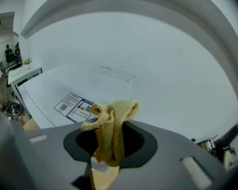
Prompt: which is nearer, the cloth at 112,125 or the spot at pixel 162,61
Response: The cloth at 112,125 is closest.

Prompt: What's the distance from my viewpoint to the spot at pixel 76,107?
Response: The spot at pixel 76,107 sits about 14.3 centimetres away.

Prompt: Checking: how far is the spot at pixel 145,30 from my camera right now?
Response: Maybe 23.5 centimetres.

Prompt: Find which of the spot at pixel 112,147 and the spot at pixel 121,45 lies farther from the camera.
Response: Looks like the spot at pixel 121,45.

Prompt: what's the real distance the cloth at 112,125 to the spot at pixel 76,107
Response: That's roughly 11.1 centimetres.

Prompt: Tell me how far it is between the spot at pixel 138,77 and the spot at pixel 121,45.
Response: It's about 20.9 centimetres.

